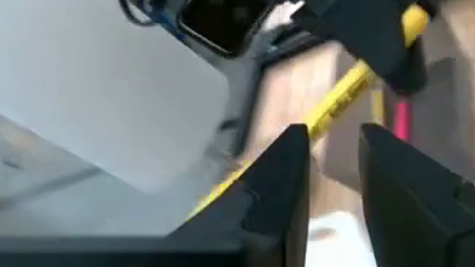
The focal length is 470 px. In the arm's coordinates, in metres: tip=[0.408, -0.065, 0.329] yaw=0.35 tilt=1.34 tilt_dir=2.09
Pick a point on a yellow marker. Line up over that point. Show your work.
Yellow marker: at (358, 78)
Going straight down, the gripper lands: below the image
Error right in the image: about -0.005 m
Error up in the image: about 0.060 m
Image right, in the arm's axes = (cos(yaw), sin(yaw)) = (cos(0.35), sin(0.35)) = (0.939, 0.343)
Image up, in the arm's axes = (-sin(yaw), cos(yaw)) = (-0.343, 0.939)
Move = error right * image right + error up * image up = -0.005 * (0.939, 0.343) + 0.060 * (-0.343, 0.939) = (-0.025, 0.055) m
Target = tip + move = (0.408, -0.065) + (-0.025, 0.055) = (0.383, -0.010) m
Distance to move = sqrt((-0.025)^2 + 0.055^2) = 0.060 m
Lined up before the move (within 0.02 m)? 0.060 >= 0.02, so no
